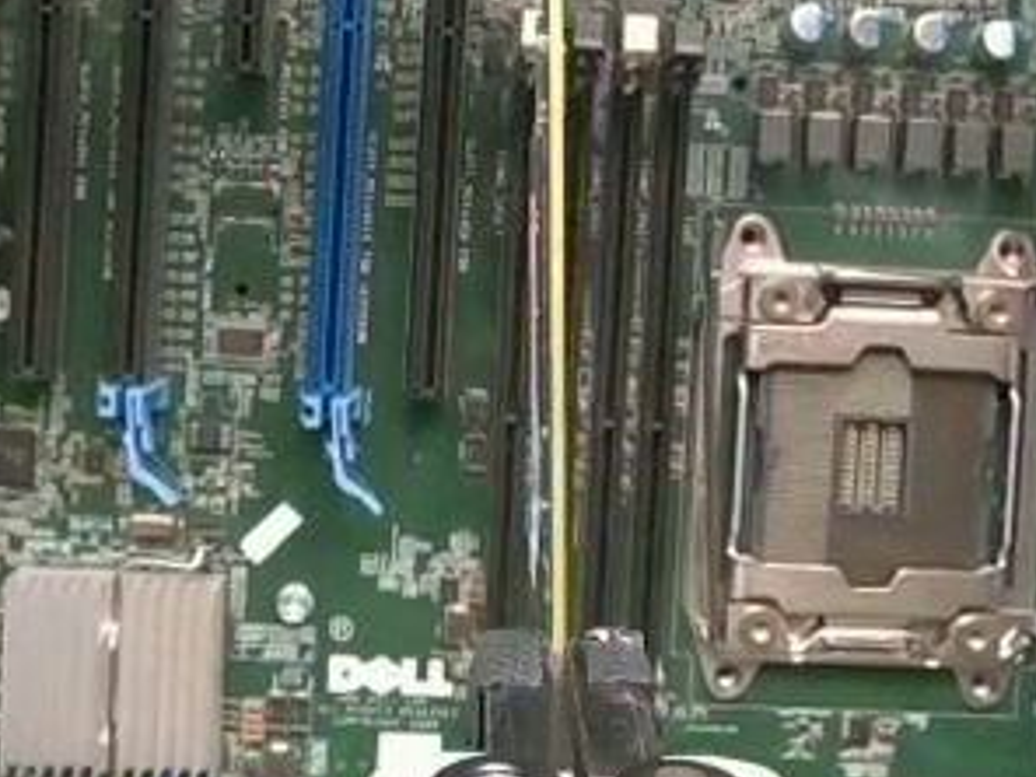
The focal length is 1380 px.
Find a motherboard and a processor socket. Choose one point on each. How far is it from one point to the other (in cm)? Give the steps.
Motherboard: at (474, 99), depth: about 29.1 cm
Processor socket: at (873, 400), depth: about 29.2 cm
Offset in the image plane: about 10.6 cm
Depth offset = 29.2 - 29.1 = 0.1 cm
Distance = sqrt(offset in the image plane^2 + depth offset^2) = sqrt(10.6^2 + 0.1^2) = 10.6 cm
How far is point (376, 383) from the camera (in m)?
0.291
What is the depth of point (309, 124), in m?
0.290
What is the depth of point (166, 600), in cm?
28.4
